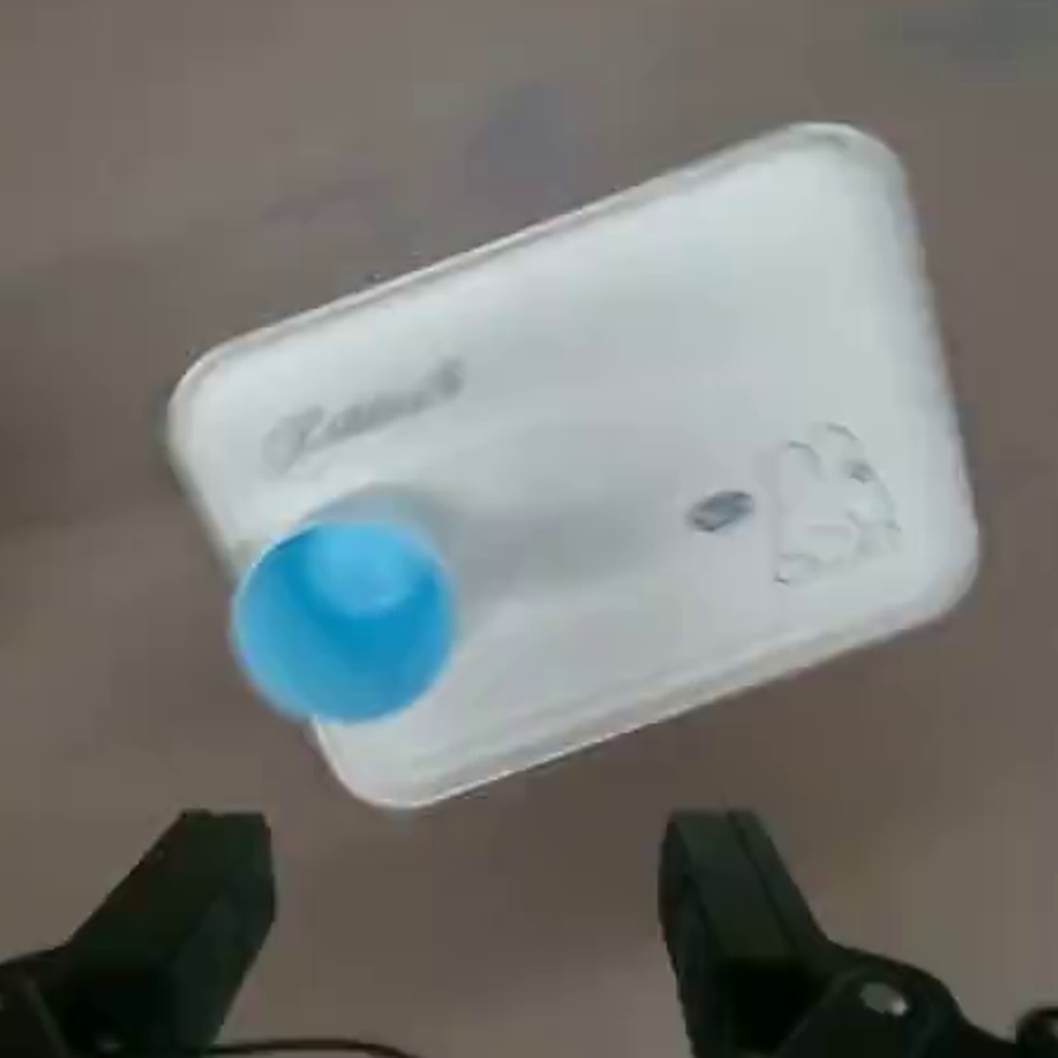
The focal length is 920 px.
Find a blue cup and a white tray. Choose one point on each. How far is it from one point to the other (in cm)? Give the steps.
Blue cup: at (347, 616), depth: about 38.5 cm
White tray: at (573, 467), depth: about 39.0 cm
Gap in the image plane: about 11.5 cm
Depth gap = 39.0 - 38.5 = 0.5 cm
Distance = sqrt(gap in the image plane^2 + depth gap^2) = sqrt(11.5^2 + 0.5^2) = 11.5 cm
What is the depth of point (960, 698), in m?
0.44
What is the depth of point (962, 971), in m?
0.49
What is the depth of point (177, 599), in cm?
39.3
